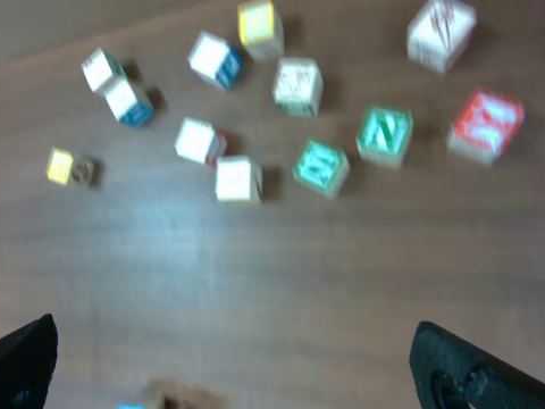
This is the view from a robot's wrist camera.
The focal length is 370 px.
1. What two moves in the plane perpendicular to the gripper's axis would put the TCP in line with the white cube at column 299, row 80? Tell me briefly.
It's 1.9 inches to the right and 1.6 inches up.
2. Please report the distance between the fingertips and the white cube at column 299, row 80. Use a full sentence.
The white cube at column 299, row 80 lies roughly 9.3 inches from the fingertips.
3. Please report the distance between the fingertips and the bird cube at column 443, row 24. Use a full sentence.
The bird cube at column 443, row 24 lies roughly 10.3 inches from the fingertips.
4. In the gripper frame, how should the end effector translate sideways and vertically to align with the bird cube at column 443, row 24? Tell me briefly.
It's 5.6 inches to the right and 3.1 inches up.
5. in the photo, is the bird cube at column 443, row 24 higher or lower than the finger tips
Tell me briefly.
In the photo, the bird cube at column 443, row 24 appears higher than the finger tips.
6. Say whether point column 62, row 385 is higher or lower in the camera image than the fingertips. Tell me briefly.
In the camera image, point column 62, row 385 appears lower than the fingertips.
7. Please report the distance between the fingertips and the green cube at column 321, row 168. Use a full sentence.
The green cube at column 321, row 168 lies roughly 7.8 inches from the fingertips.
